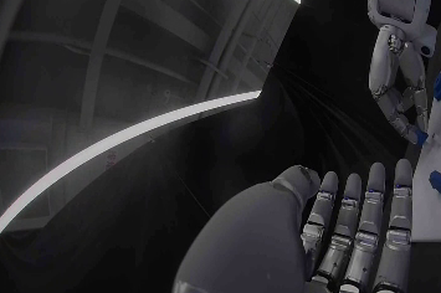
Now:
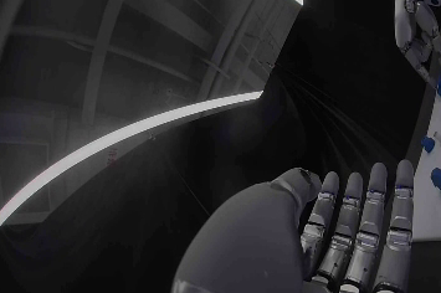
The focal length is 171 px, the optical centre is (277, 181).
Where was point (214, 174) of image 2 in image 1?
[214, 175]
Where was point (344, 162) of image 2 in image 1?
[343, 161]
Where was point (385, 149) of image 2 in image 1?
[384, 147]
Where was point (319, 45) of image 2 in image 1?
[317, 43]
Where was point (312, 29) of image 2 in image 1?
[310, 27]
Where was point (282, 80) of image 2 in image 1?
[280, 79]
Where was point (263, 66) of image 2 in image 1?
[261, 65]
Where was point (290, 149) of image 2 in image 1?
[289, 149]
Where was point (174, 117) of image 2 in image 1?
[173, 118]
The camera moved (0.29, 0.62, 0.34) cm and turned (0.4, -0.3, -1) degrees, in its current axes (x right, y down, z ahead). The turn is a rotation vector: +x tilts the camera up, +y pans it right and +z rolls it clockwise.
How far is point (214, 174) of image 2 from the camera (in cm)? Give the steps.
Match in image 1: (214, 175)
Lens distortion: small
Corrected for the turn = (214, 175) rotated by (-0.4, 0.3, 1) degrees = (215, 175)
Disparity in x = 215 - 214 = 1 px, too small to triangulate
Depth ~ 80.4 cm
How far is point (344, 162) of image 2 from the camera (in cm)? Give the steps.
Match in image 1: (343, 161)
Lens distortion: small
Corrected for the turn = (343, 161) rotated by (-0.4, 0.3, 1) degrees = (344, 163)
Disparity in y = 163 - 162 = 1 px, too small to triangulate
Depth ~ 103.0 cm
